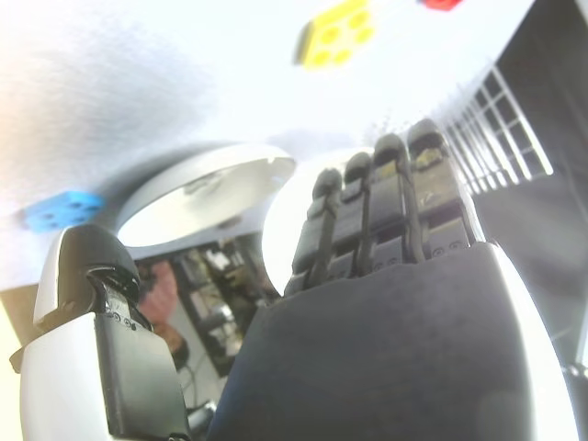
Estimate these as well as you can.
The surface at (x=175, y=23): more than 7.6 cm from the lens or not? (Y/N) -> Y
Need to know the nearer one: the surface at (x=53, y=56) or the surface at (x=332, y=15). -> The surface at (x=53, y=56)
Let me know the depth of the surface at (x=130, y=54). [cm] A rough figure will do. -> About 12 cm
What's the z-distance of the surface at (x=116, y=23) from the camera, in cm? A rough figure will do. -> About 10 cm
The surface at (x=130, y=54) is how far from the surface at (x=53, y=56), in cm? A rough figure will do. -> About 3 cm
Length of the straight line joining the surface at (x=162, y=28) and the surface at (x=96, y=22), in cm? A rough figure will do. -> About 2 cm
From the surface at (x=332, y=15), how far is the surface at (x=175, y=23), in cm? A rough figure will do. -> About 8 cm
